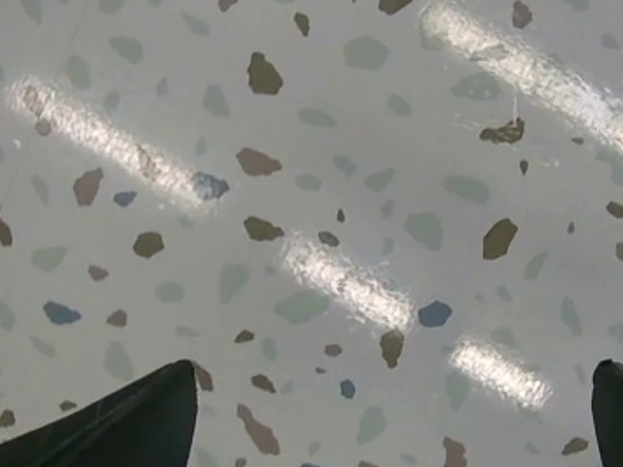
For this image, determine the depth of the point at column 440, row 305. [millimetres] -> 315 mm.
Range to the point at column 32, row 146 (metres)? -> Somewhere near 0.349 m.
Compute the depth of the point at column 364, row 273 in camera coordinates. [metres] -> Maybe 0.321 m.
